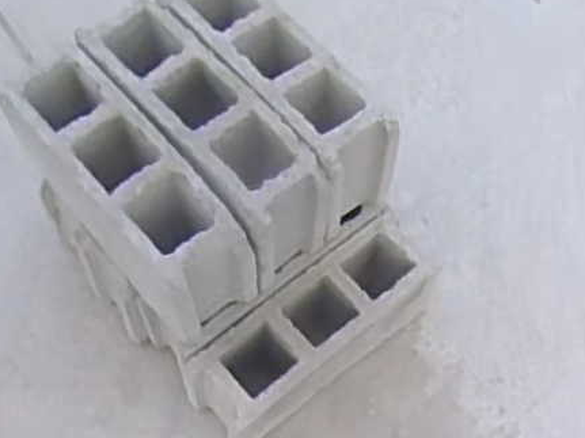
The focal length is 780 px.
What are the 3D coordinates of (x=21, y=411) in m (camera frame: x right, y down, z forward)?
(-0.413, 0.294, 1.186)

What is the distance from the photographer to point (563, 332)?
4.165 feet

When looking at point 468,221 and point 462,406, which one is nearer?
point 462,406

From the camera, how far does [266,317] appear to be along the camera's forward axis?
107.2cm

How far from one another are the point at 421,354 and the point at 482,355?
10.4cm

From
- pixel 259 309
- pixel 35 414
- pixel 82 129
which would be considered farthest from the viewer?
pixel 35 414

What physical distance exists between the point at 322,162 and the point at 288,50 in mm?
198

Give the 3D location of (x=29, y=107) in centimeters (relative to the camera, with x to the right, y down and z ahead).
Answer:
(-32.6, -13.7, 99.3)

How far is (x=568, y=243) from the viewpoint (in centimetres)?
134.8

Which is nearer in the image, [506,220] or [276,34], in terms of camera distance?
[276,34]

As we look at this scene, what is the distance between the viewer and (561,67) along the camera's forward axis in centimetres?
152.5

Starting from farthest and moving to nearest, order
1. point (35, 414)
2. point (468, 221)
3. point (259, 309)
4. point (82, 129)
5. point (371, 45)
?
point (371, 45), point (468, 221), point (35, 414), point (259, 309), point (82, 129)

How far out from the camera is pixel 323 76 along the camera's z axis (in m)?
1.035

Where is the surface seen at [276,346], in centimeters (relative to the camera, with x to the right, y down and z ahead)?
(-2.2, 17.5, 106.1)

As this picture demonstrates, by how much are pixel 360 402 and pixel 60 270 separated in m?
0.526

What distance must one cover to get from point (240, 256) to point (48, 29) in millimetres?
758

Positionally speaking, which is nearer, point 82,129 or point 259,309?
point 82,129

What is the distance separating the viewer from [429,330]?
1.258 meters

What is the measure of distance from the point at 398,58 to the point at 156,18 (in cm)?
58.8

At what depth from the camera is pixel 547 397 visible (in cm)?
122.4

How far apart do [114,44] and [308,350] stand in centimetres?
47.8

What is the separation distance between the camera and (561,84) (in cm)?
150.6

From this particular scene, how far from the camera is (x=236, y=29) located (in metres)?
1.062
